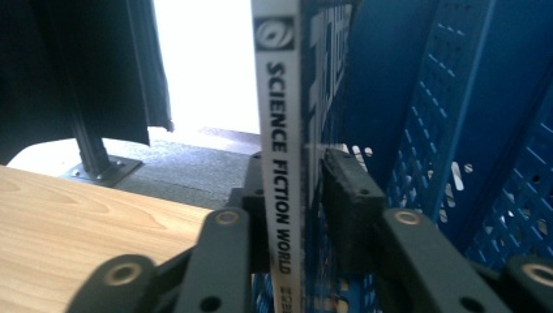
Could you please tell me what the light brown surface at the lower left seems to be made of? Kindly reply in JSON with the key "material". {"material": "wood or wood-look laminate"}
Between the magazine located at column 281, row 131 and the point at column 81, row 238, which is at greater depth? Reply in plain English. Between the magazine located at column 281, row 131 and the point at column 81, row 238, the more distant from the lens is the point at column 81, row 238.
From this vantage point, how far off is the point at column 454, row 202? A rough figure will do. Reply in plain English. The estimated depth of the point at column 454, row 202 from the camera is 25 centimeters.
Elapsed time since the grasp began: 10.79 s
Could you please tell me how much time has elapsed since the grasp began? 10.79 s
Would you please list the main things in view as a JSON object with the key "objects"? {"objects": ["magazine or book with a white spine", "black gripper fingers", "wood-look surface", "blue perforated panels", "dark post with a bolted base plate", "grey floor", "dark panel"]}
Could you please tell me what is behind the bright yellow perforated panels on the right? The perforated panels are blue, not yellow.
